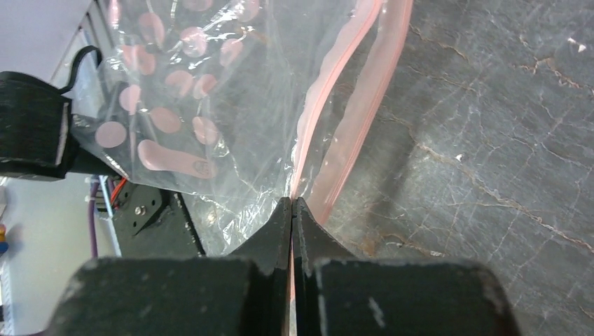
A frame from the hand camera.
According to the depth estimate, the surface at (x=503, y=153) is 16.0 cm from the camera.
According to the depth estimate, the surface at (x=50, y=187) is 49.9 cm from the camera.
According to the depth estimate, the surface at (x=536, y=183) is 15.1 cm from the camera.
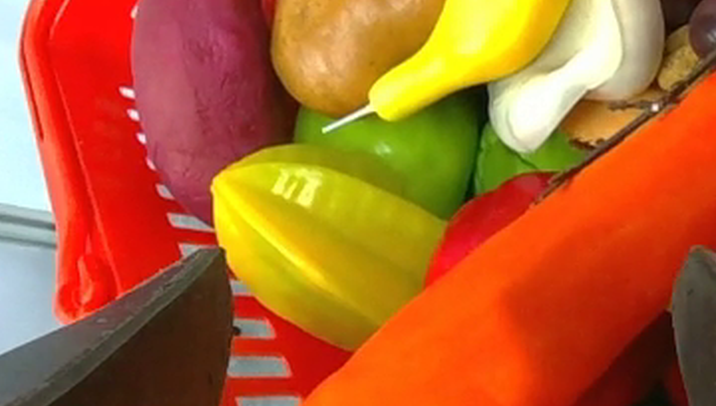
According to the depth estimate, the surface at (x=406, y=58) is 26.9 cm from the camera.
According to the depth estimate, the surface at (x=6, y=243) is 90.3 cm from the camera.
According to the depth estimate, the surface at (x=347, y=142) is 28.8 cm from the camera.
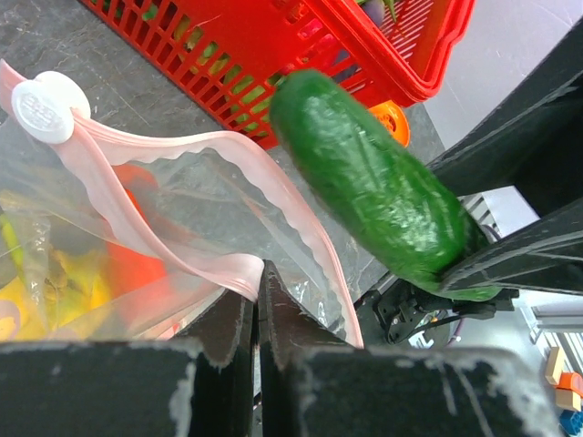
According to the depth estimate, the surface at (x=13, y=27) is 35.5 cm from the camera.
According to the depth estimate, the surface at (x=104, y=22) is 40.6 cm from the camera.
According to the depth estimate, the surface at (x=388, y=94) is 31.0 cm from the camera.
